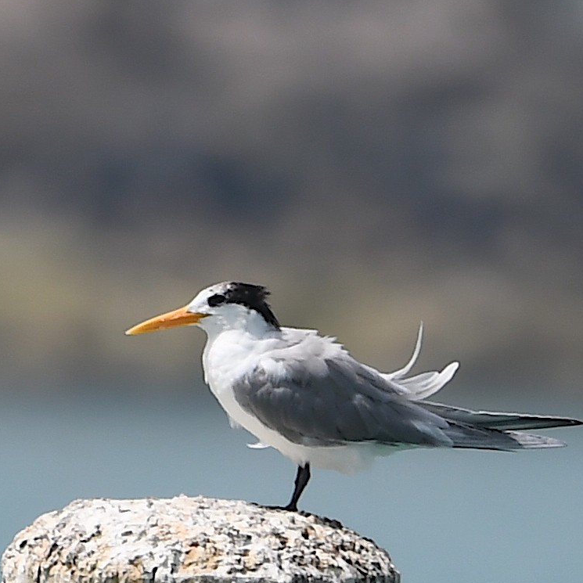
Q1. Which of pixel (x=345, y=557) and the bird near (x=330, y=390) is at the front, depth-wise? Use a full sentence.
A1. When pixel (x=345, y=557) and the bird near (x=330, y=390) are compared by distance to the camera, the closer is pixel (x=345, y=557).

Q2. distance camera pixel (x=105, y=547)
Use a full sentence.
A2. The distance from the camera to pixel (x=105, y=547) is 4.1 feet.

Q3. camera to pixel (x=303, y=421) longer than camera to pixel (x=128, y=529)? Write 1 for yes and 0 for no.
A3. 1

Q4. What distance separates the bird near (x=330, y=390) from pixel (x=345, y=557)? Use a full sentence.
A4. Measured point to point, the bird near (x=330, y=390) and pixel (x=345, y=557) are 1.3 feet apart.

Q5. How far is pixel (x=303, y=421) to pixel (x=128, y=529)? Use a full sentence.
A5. The direct distance between pixel (x=303, y=421) and pixel (x=128, y=529) works out to 1.3 feet.

